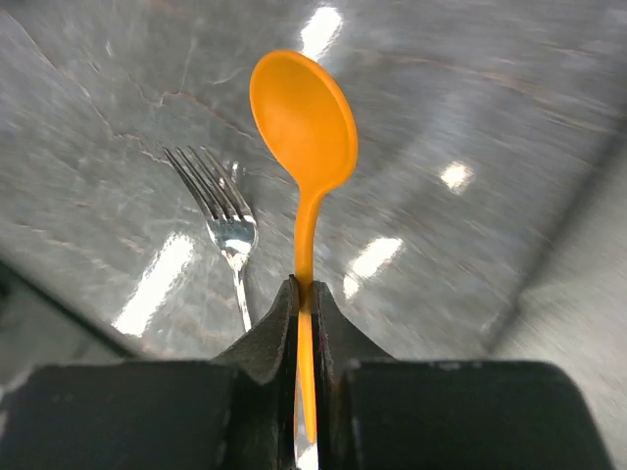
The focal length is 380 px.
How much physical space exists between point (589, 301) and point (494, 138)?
78mm

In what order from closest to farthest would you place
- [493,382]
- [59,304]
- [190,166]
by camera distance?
[493,382]
[190,166]
[59,304]

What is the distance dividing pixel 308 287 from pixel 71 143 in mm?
155

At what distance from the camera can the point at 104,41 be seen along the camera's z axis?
0.576 feet

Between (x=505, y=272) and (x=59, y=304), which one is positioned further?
(x=59, y=304)

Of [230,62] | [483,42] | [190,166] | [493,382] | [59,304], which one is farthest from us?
[59,304]

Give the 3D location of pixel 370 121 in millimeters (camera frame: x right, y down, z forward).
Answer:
(25, -48, 162)

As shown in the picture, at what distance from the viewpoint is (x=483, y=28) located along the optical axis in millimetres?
139

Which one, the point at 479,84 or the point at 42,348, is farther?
the point at 42,348

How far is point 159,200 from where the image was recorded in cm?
20.2

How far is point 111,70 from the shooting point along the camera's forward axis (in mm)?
180

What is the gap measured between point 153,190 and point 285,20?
107mm

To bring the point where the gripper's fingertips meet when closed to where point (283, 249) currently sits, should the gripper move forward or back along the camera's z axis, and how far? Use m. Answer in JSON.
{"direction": "forward", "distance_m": 0.047}

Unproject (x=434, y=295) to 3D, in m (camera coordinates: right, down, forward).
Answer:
(0.060, 0.029, 0.186)

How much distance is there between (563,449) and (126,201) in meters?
0.218

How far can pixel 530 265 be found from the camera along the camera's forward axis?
169 millimetres

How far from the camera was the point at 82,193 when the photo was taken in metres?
0.213

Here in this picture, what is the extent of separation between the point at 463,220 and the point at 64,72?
204 mm

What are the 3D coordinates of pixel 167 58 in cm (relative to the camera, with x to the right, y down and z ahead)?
(-6.5, -8.0, 17.2)

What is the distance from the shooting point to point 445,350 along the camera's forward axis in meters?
0.196

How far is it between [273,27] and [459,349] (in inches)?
6.84

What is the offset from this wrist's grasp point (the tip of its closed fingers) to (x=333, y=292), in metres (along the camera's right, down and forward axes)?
(0.013, 0.008, 0.050)

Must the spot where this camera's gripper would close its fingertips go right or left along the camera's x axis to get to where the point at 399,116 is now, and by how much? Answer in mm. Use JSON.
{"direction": "right", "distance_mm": 38}

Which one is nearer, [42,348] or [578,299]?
[578,299]

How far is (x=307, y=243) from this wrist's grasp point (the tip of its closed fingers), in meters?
0.020

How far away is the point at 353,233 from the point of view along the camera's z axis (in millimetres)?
183

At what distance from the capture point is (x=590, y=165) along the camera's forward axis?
0.149 meters
